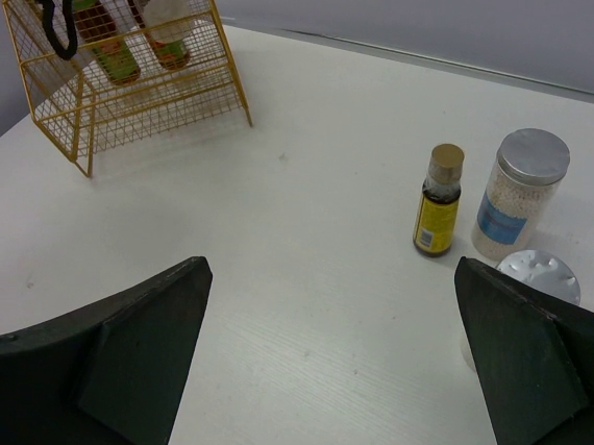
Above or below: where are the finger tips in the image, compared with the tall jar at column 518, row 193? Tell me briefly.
The finger tips appear below the tall jar at column 518, row 193 in the image.
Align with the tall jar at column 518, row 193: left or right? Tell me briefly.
Confirmed: right.
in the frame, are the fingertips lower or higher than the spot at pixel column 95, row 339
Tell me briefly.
The fingertips are higher in the frame.
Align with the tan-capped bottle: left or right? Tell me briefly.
Confirmed: right.
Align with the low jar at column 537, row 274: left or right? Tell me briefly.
Confirmed: right.
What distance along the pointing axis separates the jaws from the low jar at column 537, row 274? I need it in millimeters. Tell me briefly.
About 69 mm, forward only.
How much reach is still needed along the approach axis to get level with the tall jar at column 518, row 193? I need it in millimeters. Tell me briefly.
162 mm or so.
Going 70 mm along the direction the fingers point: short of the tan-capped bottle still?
yep
